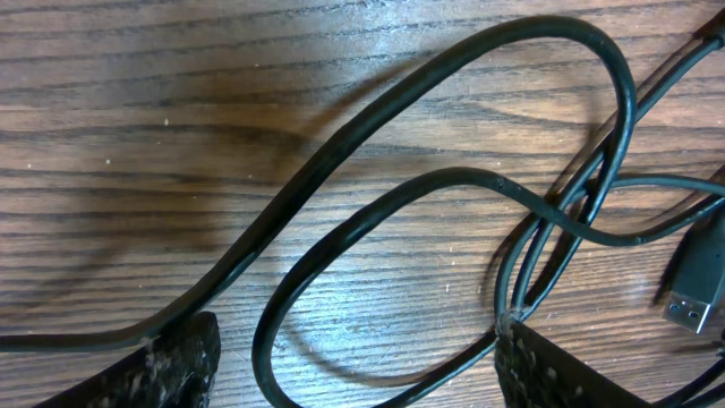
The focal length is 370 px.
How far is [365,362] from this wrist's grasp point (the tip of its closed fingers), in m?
0.050

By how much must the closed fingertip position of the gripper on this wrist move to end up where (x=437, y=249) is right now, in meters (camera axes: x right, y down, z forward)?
(0.027, -0.018, 0.032)

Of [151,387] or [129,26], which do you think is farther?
[129,26]

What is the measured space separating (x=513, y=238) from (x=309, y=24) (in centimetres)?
9.7

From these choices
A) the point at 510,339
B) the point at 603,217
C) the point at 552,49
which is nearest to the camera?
the point at 510,339

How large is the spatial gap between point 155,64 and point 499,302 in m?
0.135

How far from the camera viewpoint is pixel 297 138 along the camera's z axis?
107mm

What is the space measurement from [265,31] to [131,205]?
0.204 ft

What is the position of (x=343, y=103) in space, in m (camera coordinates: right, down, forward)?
(-0.006, -0.029, 0.106)

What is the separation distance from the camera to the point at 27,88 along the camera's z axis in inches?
3.62

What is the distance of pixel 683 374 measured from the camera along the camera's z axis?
0.173 metres

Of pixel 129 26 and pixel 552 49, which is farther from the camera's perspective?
pixel 552 49

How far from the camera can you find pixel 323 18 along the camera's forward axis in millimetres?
98

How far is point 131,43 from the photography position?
0.304 feet

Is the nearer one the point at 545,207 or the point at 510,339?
the point at 510,339

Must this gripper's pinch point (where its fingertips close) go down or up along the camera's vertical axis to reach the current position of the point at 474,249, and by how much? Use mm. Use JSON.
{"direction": "up", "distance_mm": 18}

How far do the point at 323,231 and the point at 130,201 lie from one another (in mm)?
56

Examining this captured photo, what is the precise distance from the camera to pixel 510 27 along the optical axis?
10.1cm

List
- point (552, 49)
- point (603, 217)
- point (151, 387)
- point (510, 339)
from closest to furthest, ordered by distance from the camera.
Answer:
point (151, 387), point (510, 339), point (552, 49), point (603, 217)

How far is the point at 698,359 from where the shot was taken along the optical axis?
0.562 feet

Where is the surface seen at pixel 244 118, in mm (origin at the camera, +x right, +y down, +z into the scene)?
(-33, -24, 103)

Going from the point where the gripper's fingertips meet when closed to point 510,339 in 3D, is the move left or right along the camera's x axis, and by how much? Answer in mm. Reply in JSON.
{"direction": "right", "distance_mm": 36}

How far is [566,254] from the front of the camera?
5.30 inches

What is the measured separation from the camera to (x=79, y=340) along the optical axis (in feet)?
0.374

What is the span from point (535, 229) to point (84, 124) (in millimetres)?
142

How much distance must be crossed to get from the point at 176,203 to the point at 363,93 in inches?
2.49

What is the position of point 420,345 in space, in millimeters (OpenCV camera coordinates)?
(22, 53, 140)
